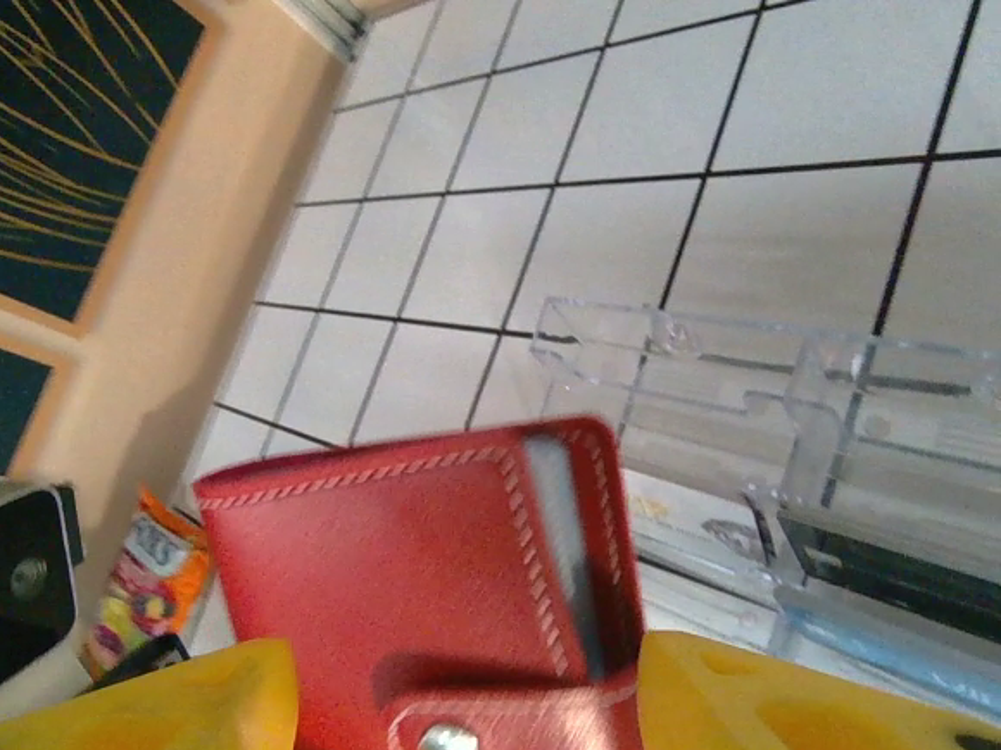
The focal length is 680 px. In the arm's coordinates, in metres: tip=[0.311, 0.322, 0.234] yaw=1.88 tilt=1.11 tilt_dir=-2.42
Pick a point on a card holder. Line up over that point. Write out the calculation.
Card holder: pixel (415, 604)
Spot straight below the gripper: (551, 686)
Gap right in the image ~ -0.017 m
Gap up in the image ~ 0.014 m
Image right, in the arm's axes = (cos(yaw), sin(yaw)) = (cos(1.88), sin(1.88)) = (-0.304, 0.953)
Image up, in the arm's axes = (-sin(yaw), cos(yaw)) = (-0.953, -0.304)
Move = gap right * image right + gap up * image up = -0.017 * (-0.304, 0.953) + 0.014 * (-0.953, -0.304) = (-0.008, -0.020) m
Goal = tip + move = (0.311, 0.322) + (-0.008, -0.020) = (0.303, 0.302) m
Length of the move = sqrt((-0.008)**2 + (-0.020)**2) = 0.022 m
Lined up before moving (within 0.02 m)? 0.022 >= 0.02, so no
